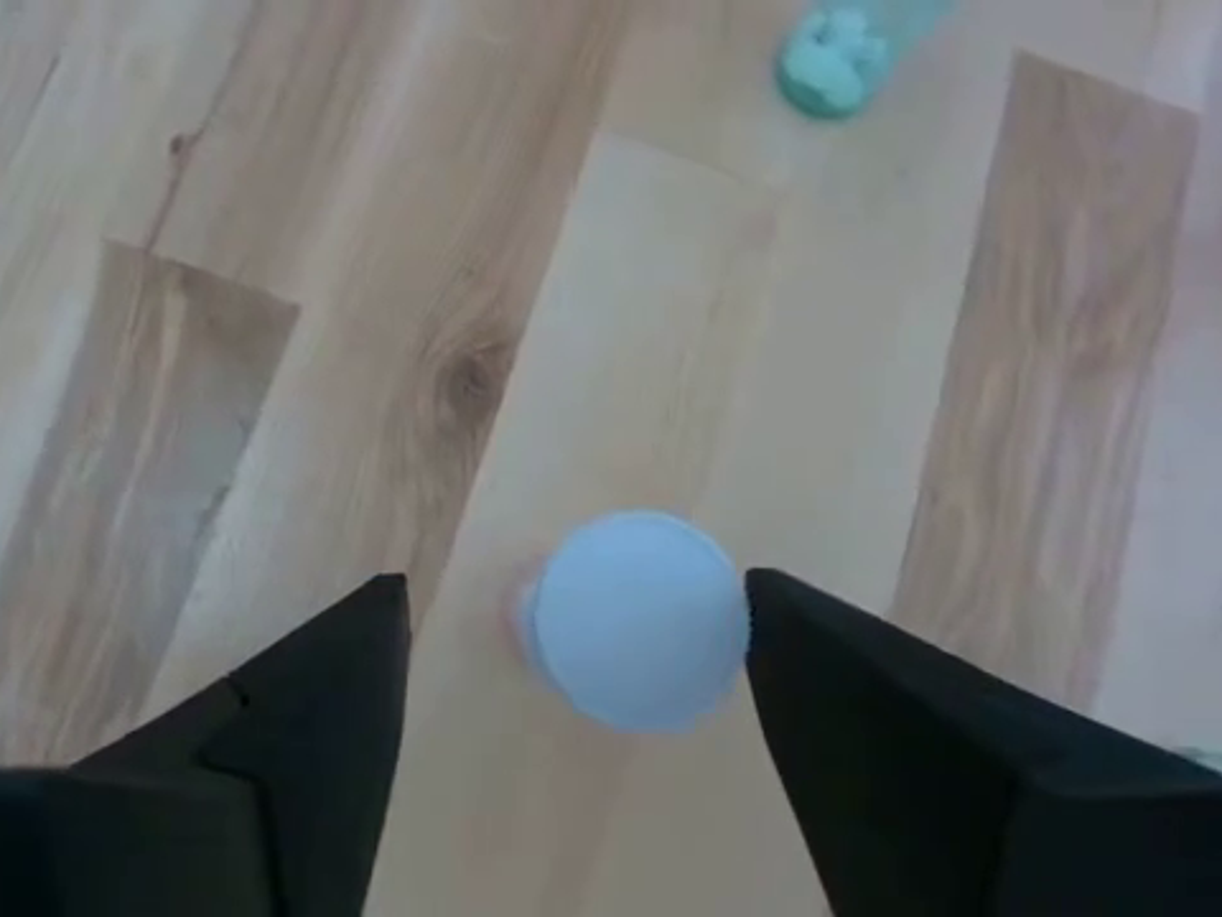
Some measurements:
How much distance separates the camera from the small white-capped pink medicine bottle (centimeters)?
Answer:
9.9 centimeters.
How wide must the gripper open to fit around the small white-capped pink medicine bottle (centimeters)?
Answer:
2.7 centimeters.
